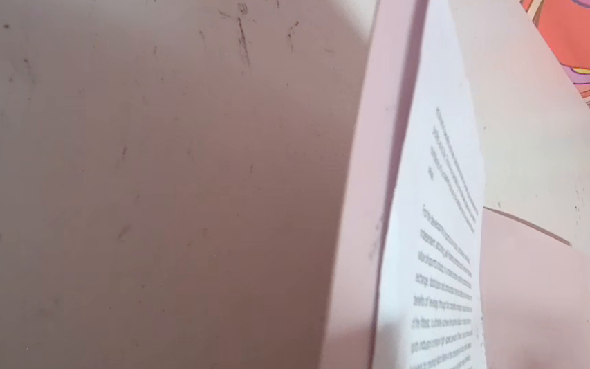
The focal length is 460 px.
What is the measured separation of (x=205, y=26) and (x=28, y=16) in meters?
0.053

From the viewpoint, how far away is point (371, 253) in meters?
0.088

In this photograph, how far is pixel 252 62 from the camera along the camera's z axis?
178mm

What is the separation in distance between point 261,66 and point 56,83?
7.2cm

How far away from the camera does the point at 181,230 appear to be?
15.1cm

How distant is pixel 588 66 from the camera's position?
60.9 centimetres

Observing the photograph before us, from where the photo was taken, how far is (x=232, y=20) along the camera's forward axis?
0.572 feet

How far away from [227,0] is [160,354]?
11.3cm

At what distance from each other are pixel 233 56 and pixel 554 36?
54.5 cm

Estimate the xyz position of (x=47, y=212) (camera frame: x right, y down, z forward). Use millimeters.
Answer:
(-58, 6, 127)

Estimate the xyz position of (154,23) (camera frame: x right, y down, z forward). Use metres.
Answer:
(-0.042, -0.047, 0.153)

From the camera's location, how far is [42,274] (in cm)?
12.5

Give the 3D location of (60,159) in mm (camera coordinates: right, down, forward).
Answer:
(-57, -6, 130)

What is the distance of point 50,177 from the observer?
0.128 m

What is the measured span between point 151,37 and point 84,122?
3.4cm

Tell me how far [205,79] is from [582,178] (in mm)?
557

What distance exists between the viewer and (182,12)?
0.527 ft

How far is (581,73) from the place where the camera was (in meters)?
0.625
